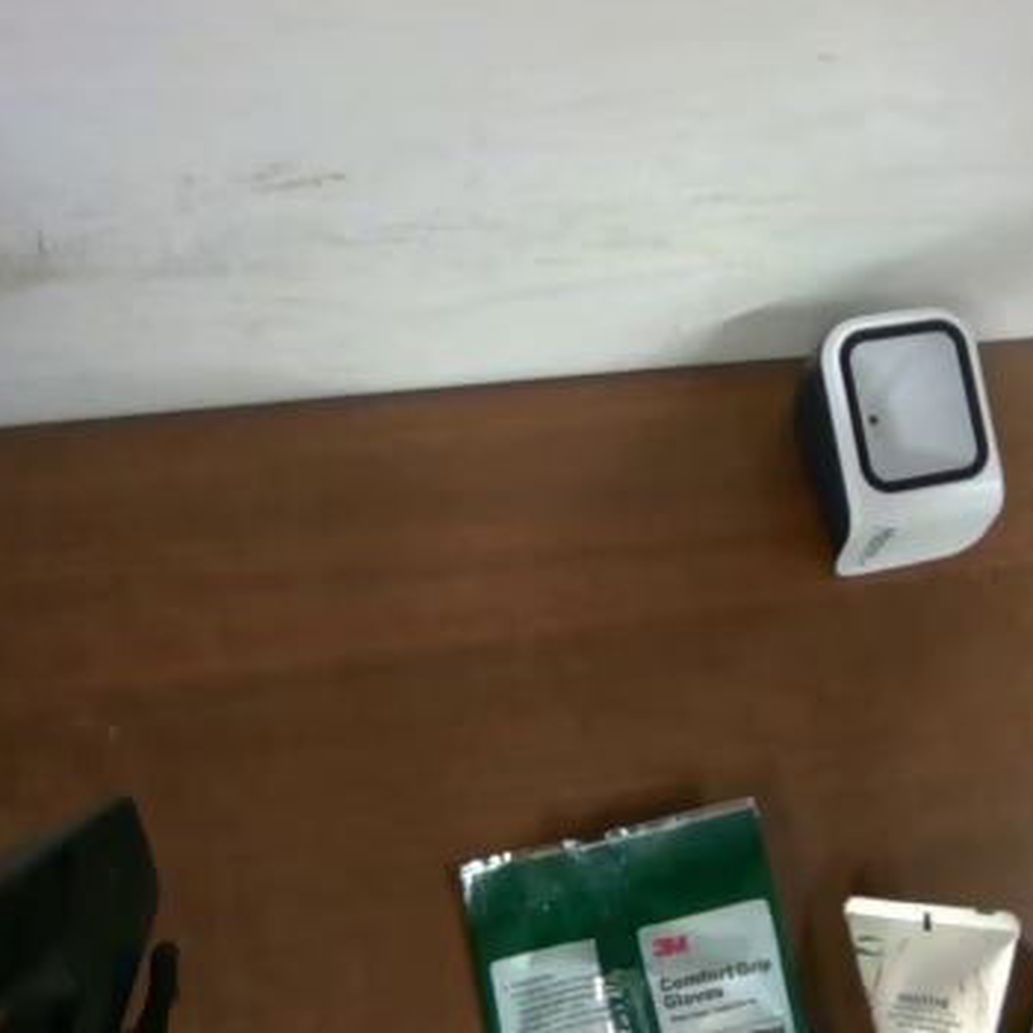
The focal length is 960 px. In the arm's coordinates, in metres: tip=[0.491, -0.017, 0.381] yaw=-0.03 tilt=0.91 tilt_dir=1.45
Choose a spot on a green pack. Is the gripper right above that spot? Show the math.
Green pack: pixel (624, 925)
Spot straight below the gripper: (524, 934)
Gap right in the image ≈ 0.045 m
Gap up in the image ≈ 0.004 m
Image right, in the arm's axes = (cos(yaw), sin(yaw)) = (cos(-0.03), sin(-0.03)) = (1.000, -0.030)
Image up, in the arm's axes = (-sin(yaw), cos(yaw)) = (0.030, 1.000)
Move = gap right × image right + gap up × image up = 0.045 × (1.000, -0.030) + 0.004 × (0.030, 1.000) = (0.045, 0.003) m
New position = tip + move = (0.491, -0.017) + (0.045, 0.003) = (0.536, -0.014) m
Length of the move = √(0.045² + 0.003²) = 0.045 m
Lined up (within 0.02 m)? 0.045 ≥ 0.02, so no
